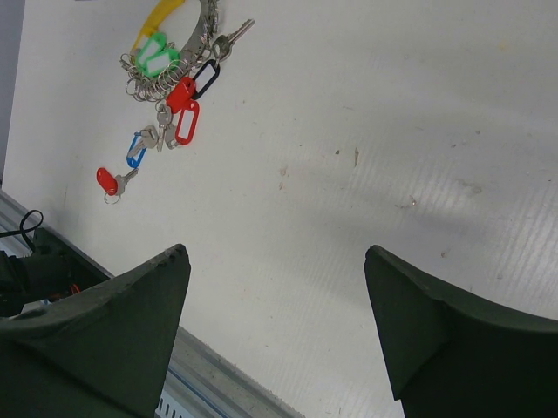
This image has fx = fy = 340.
Measured directly from the gripper's fingertips, is the red-tagged key at <185, 89> more than 40 centimetres away?

no

Does the bare silver key at <221, 48> fall inside a 20 centimetres radius around the gripper's fingertips?

no

quick one: does the black-tagged key at <210, 70> have to move left or right to line up with the gripper?

right

